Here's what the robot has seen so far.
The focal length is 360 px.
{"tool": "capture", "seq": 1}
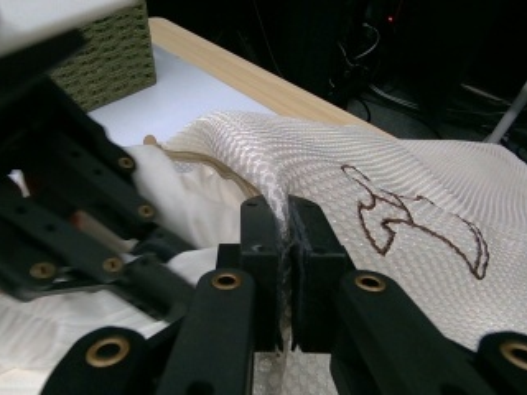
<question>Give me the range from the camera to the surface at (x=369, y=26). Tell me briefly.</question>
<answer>Estimated at 157.3 cm.</answer>
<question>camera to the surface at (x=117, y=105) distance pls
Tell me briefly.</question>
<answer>About 42.6 cm.</answer>
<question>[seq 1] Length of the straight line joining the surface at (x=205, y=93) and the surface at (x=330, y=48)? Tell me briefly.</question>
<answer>106.7 cm or so.</answer>
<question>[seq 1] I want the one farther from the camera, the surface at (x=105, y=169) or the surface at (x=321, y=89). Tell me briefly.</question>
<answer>I'd go with the surface at (x=321, y=89).</answer>
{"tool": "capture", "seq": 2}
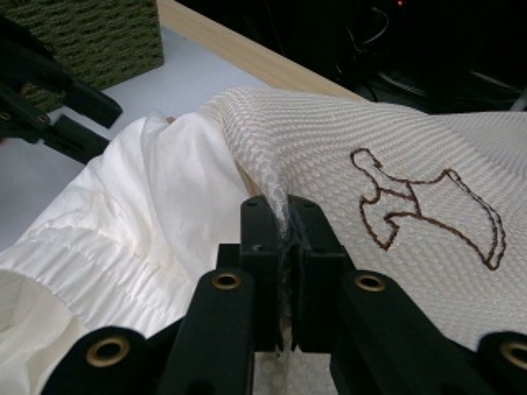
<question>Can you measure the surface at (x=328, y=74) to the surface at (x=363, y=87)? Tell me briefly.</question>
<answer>That's roughly 34.3 cm.</answer>
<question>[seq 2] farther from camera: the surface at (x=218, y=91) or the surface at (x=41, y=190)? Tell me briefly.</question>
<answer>The surface at (x=218, y=91) is farther.</answer>
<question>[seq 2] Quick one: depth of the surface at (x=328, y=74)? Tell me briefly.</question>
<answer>It's 147.7 cm away.</answer>
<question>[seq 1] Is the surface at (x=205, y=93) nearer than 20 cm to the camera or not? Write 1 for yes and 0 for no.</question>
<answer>0</answer>
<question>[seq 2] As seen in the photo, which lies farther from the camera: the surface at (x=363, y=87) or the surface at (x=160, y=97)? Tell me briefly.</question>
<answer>The farther one is the surface at (x=363, y=87).</answer>
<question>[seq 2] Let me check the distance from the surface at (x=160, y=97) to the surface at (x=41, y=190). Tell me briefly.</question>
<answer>I'd say 16.8 cm.</answer>
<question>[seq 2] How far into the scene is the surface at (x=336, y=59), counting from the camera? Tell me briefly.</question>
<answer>Its depth is about 146.8 cm.</answer>
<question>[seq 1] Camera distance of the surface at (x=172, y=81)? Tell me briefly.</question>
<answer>I'd say 47.0 cm.</answer>
